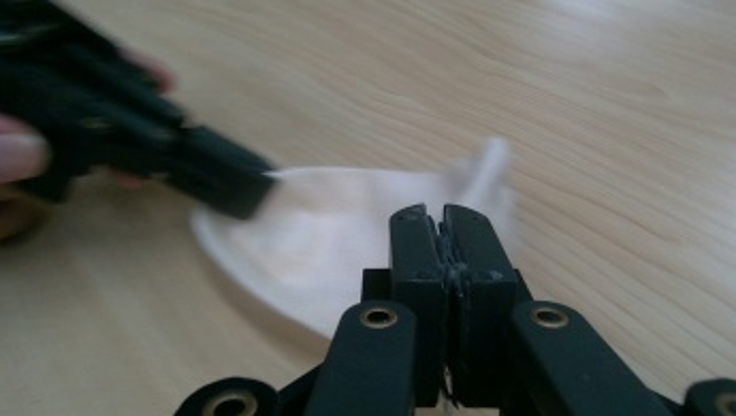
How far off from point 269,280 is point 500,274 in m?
0.12

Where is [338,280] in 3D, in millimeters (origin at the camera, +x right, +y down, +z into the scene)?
(-11, 28, 176)

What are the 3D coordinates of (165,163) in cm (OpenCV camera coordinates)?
(-7.5, -1.7, 17.8)

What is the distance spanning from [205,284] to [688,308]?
0.603ft

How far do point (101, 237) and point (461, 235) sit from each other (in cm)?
18.5

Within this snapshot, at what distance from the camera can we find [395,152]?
230mm

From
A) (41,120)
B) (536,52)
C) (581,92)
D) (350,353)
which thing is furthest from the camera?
(536,52)

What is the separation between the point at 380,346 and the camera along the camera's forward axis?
0.06m

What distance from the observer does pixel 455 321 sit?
0.08 metres

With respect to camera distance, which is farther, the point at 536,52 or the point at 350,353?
the point at 536,52

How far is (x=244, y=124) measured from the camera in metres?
0.26

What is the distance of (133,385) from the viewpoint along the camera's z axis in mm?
165

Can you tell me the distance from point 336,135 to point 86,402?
0.15 meters

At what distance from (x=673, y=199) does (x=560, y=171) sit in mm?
49

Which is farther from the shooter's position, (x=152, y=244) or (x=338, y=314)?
(x=152, y=244)

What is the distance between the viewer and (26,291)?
0.648ft

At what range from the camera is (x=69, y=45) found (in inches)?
7.13

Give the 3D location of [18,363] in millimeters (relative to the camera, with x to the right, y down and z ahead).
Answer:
(-128, 57, 176)

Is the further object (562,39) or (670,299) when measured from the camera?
(562,39)

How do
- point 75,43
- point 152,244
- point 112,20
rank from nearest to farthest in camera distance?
point 75,43 < point 152,244 < point 112,20

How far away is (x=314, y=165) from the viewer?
23.1 cm

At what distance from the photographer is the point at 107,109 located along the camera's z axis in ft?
0.56

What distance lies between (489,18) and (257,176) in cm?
20.9
